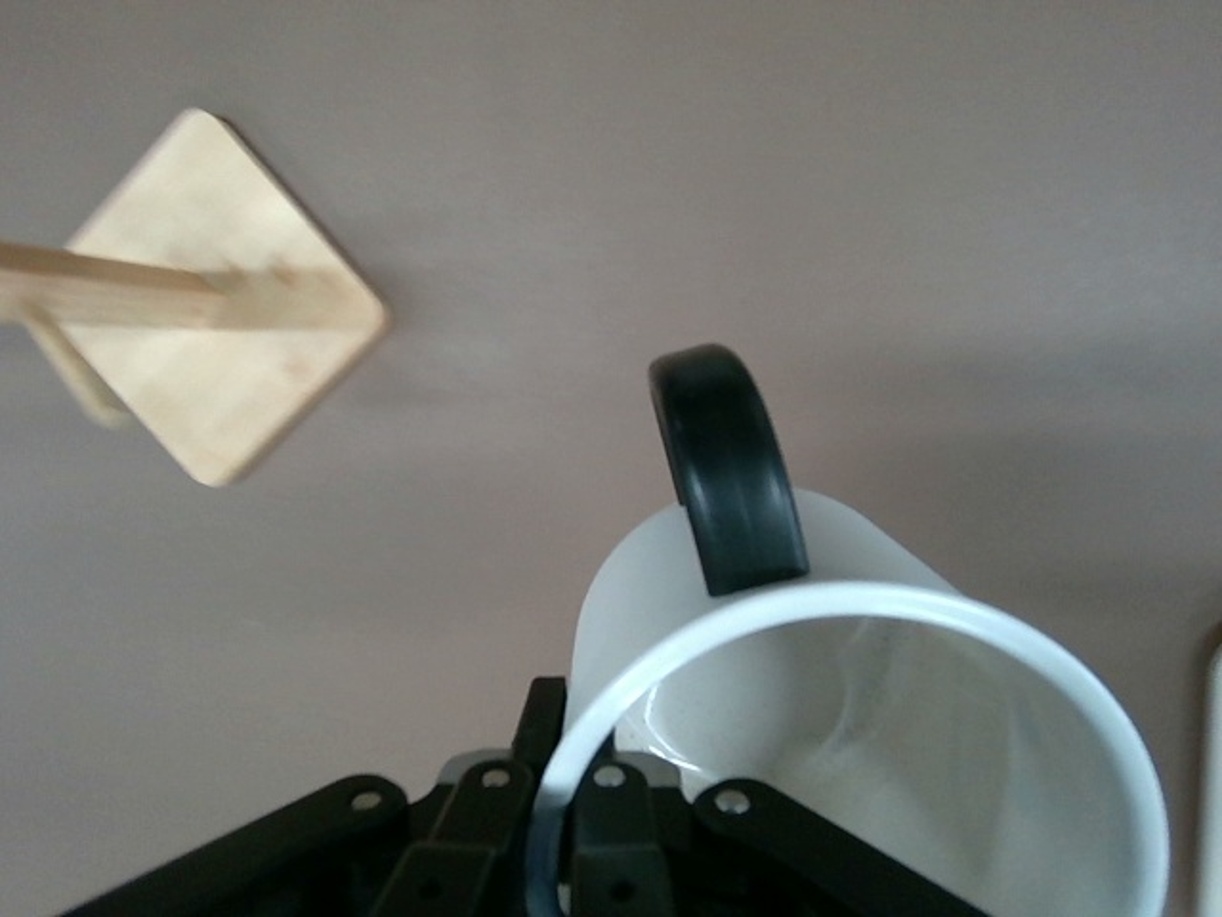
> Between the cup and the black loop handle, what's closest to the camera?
black loop handle
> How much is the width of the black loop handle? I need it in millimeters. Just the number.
16
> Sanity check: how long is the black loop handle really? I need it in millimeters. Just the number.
39
